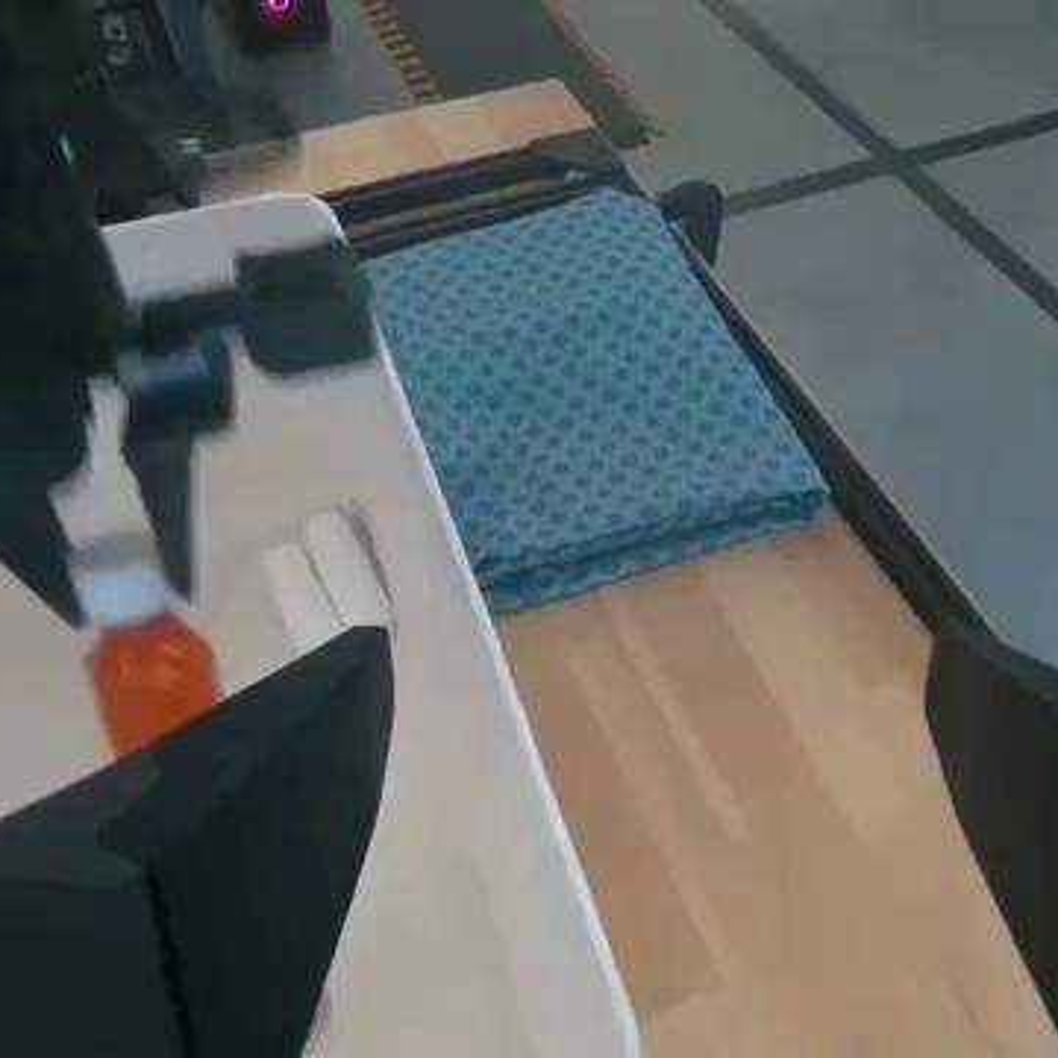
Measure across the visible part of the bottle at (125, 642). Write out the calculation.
Actual size ≈ 3.3 cm
Edges: (89, 654), (188, 624)
Apparent size = √((188 - 89)² + (654 - 624)²) = 103 px
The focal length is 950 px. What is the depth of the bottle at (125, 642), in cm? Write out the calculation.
Depth = focal length × actual size / apparent size = 950 × 3.3 / 103 = 30.4 cm
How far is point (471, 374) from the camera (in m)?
0.592
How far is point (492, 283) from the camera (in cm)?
62.9
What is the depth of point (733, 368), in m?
0.589
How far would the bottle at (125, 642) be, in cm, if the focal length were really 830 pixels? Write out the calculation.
Depth = focal length × actual size / apparent size = 830 × 3.3 / 103 = 26.6 cm
